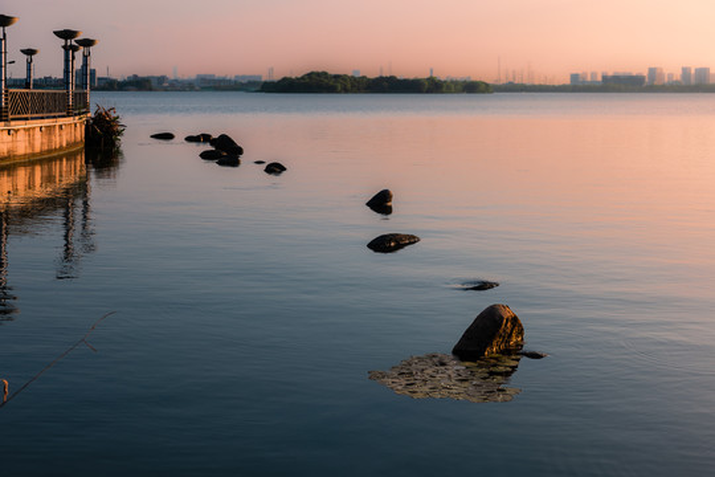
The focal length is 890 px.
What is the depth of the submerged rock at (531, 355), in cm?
1195.3
